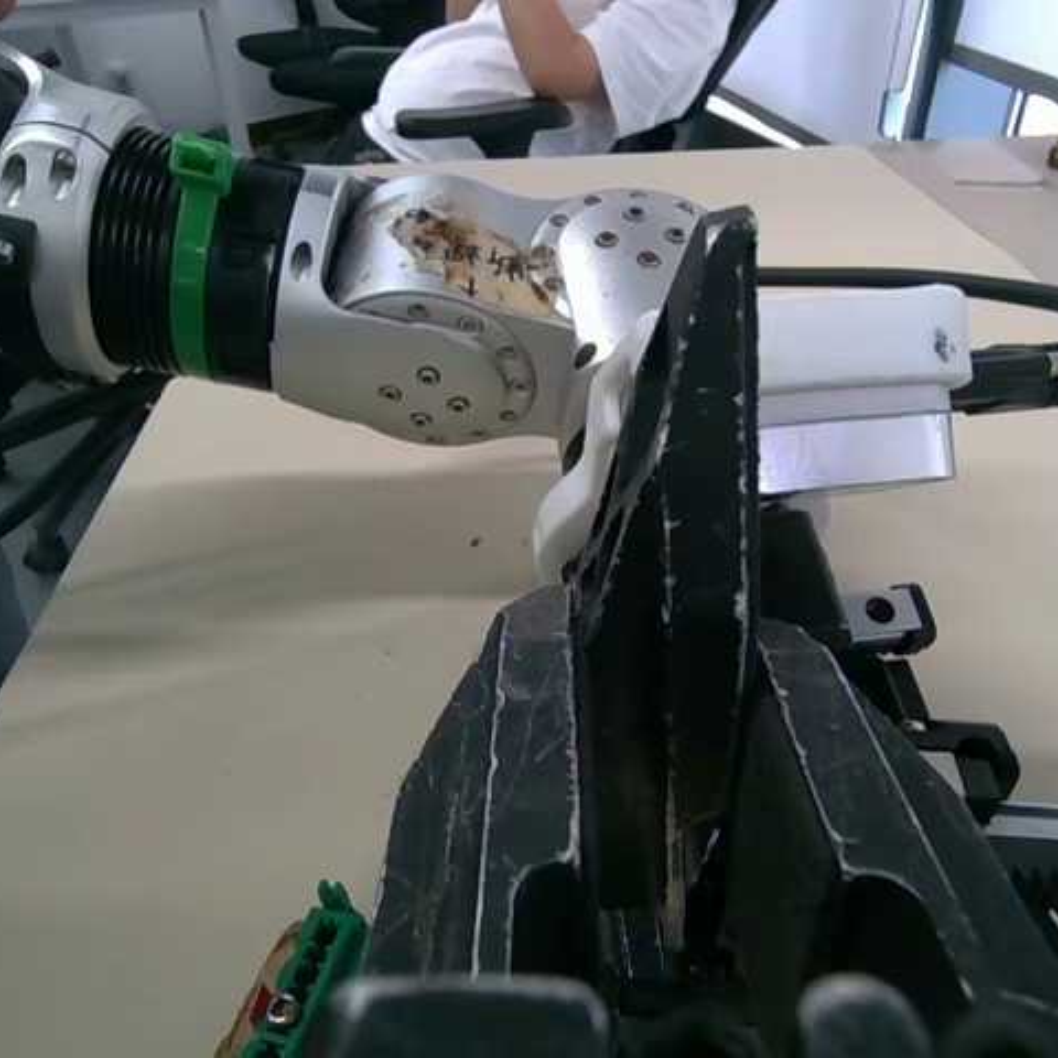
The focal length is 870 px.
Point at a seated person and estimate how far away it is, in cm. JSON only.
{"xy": [585, 65], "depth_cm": 110.9}
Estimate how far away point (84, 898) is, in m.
0.17
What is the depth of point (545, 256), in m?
0.21
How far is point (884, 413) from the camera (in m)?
0.12
